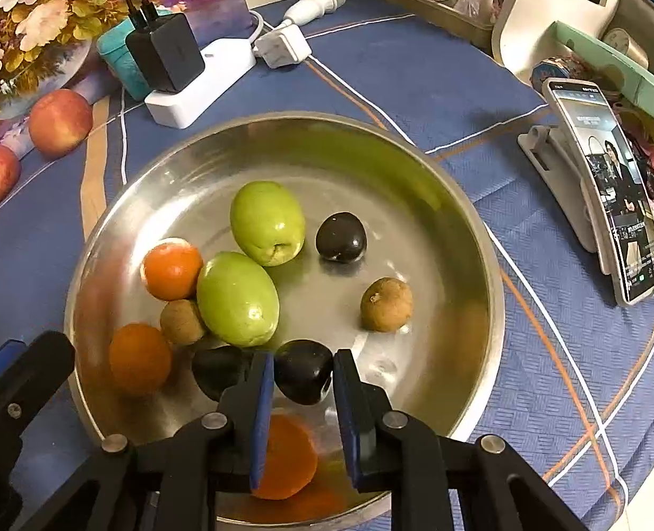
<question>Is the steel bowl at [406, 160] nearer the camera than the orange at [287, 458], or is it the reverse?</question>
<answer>The orange is closer to the camera.</answer>
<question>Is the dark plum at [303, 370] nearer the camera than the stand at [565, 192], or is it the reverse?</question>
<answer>The dark plum is closer to the camera.</answer>
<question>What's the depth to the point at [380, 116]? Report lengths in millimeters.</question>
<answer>Looks like 232 mm.</answer>
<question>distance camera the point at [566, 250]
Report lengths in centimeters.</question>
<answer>17.6 cm, roughly.</answer>
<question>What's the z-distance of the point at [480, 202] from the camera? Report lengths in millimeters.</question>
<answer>I'd estimate 194 mm.</answer>
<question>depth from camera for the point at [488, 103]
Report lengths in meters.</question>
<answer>About 0.241 m.</answer>
